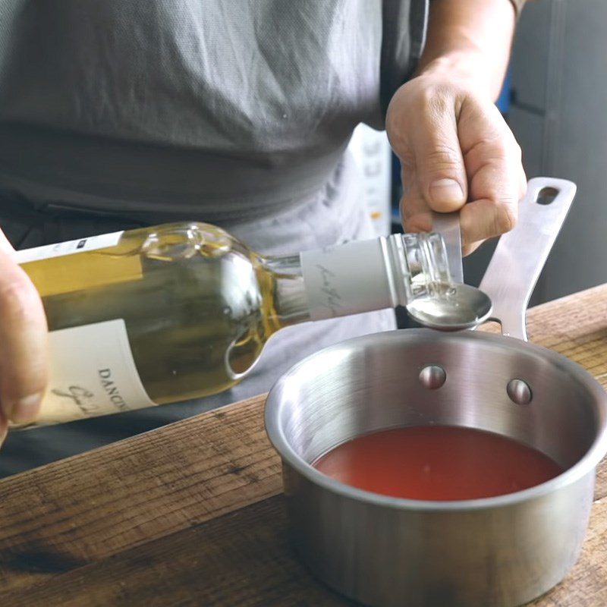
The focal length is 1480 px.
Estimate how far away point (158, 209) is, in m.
0.87
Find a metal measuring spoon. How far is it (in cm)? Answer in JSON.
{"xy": [454, 296], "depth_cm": 72.5}
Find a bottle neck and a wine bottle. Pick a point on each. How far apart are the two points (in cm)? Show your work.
Bottle neck: pixel (356, 278), depth ≈ 63.6 cm
Wine bottle: pixel (199, 307), depth ≈ 66.7 cm
Gap in the image plane ≈ 7.1 cm
Depth gap = 66.7 - 63.6 = 3.1 cm
Distance = √(gap in the image plane² + depth gap²) = √(7.1² + 3.1²) = 7.7 cm
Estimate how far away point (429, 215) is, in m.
0.79
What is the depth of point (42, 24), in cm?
80.9
